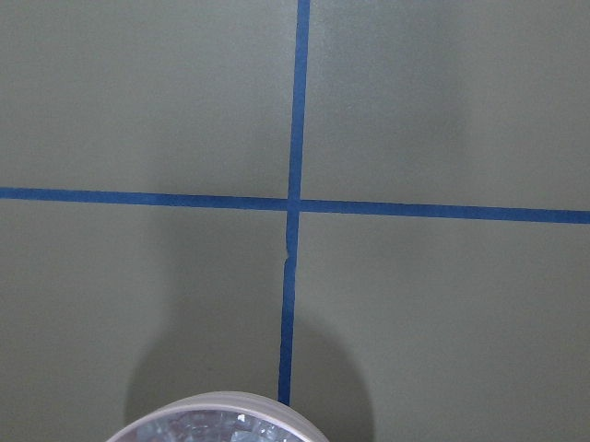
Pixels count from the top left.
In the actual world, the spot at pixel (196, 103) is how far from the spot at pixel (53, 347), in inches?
Approximately 9.5 in.

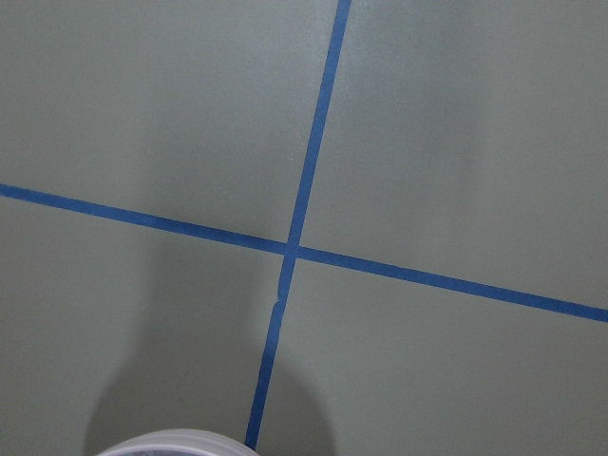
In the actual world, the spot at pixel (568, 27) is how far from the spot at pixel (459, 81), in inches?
Approximately 4.1 in.

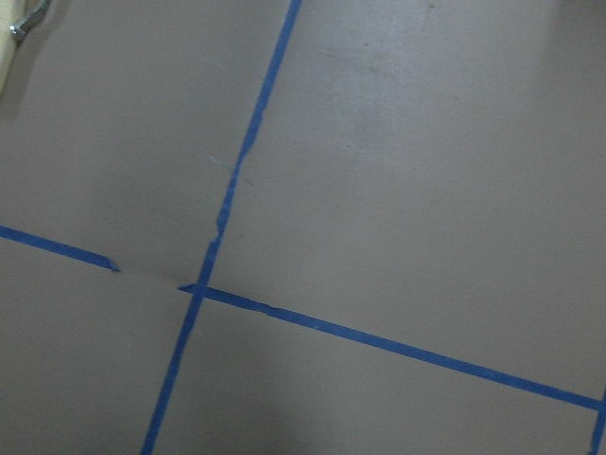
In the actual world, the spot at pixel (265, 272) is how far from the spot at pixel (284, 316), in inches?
Approximately 1.7 in.

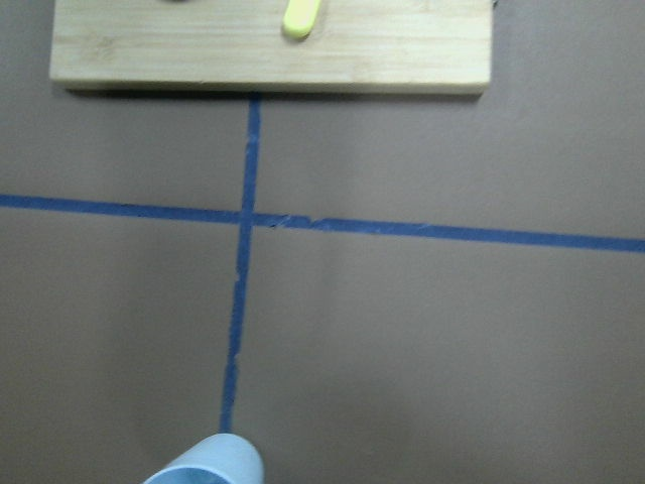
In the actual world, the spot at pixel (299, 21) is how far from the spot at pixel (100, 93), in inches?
Approximately 6.5 in.

